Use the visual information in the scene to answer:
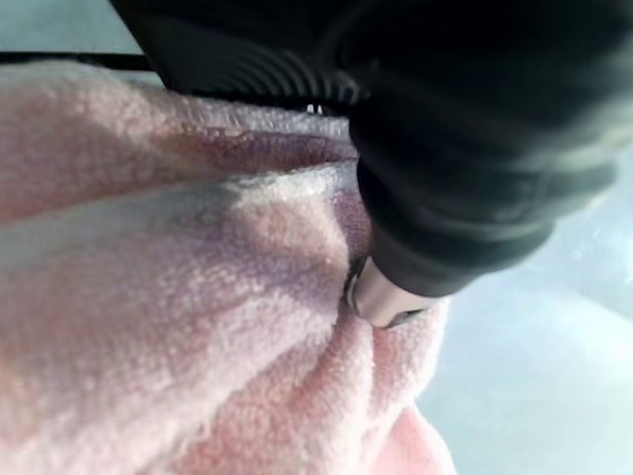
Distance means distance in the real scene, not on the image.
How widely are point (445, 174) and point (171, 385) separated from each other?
10.0 cm

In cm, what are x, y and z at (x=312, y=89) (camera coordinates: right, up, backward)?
(-0.1, 4.2, -9.6)

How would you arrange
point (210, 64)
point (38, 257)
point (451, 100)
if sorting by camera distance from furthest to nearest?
1. point (38, 257)
2. point (210, 64)
3. point (451, 100)

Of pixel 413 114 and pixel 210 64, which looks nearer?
pixel 413 114

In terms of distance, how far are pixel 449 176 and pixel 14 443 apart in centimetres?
13.1

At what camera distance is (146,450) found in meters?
0.099

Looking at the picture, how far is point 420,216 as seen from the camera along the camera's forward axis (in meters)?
0.083

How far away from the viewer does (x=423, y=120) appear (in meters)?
0.065

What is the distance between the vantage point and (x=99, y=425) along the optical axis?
94mm

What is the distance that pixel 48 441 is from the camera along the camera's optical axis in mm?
92

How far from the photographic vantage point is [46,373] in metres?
0.099

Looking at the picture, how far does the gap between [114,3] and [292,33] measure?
0.040m

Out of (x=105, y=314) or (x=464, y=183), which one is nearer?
(x=464, y=183)

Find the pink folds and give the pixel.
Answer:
(166, 327)

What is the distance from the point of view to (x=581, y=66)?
1.76 inches

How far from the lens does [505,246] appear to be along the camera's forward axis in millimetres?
83

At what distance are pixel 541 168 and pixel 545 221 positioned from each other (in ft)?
0.065

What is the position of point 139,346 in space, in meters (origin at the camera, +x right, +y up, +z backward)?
(-0.056, -0.035, -0.105)
